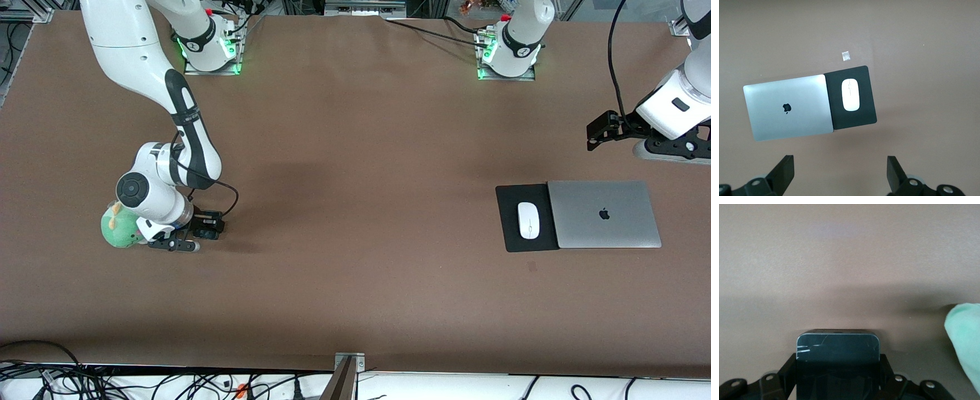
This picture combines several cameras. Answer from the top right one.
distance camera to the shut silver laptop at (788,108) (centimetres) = 56
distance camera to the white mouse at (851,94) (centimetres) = 56
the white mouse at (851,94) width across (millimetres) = 59
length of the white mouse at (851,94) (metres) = 0.11
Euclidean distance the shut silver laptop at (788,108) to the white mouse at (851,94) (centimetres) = 23
